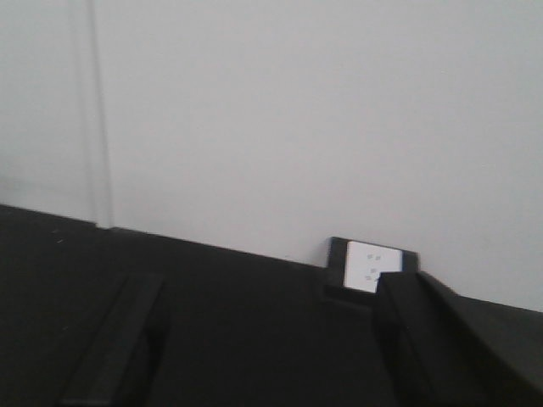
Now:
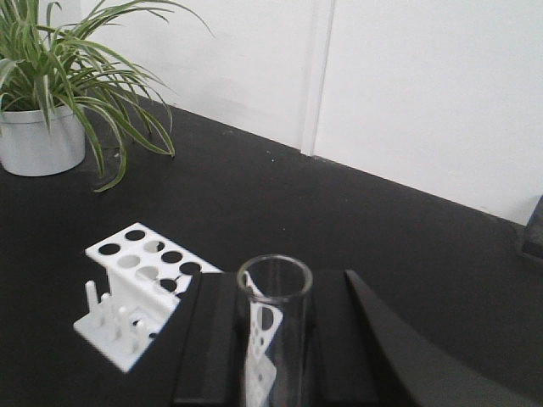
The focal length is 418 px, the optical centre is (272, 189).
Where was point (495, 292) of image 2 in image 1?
[299, 349]
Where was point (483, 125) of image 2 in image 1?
[270, 178]
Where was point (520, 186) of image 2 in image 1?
[313, 230]
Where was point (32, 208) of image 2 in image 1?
out of view
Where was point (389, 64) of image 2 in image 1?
[173, 125]
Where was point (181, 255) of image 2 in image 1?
out of view
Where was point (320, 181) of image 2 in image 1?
[117, 258]
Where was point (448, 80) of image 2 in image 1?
[231, 137]
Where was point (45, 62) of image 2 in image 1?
out of view
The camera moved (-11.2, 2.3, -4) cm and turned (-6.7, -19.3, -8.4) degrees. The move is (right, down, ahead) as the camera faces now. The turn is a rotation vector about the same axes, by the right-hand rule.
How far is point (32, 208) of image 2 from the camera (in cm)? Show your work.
In image 1: out of view, so can't triangulate
Depth ≈ 66.3 cm
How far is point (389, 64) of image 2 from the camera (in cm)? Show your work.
In image 1: (173, 125)
Lens distortion: small
Corrected for the turn = (173, 125) rotated by (6.7, 19.3, 8.4) degrees = (329, 72)
Disparity in x = 329 − 389 = -60 px
Pixels from centre = 329 − 272 = 57 px
Depth = (focal length × move right − pixels from centre × move ahead) ÷ disparity = (418 × (-11.2) − 57 × (-4)) ÷ (-60) = (-4681.6 − (-228)) ÷ (-60) = -4453.6 ÷ (-60) = 74.2 cm
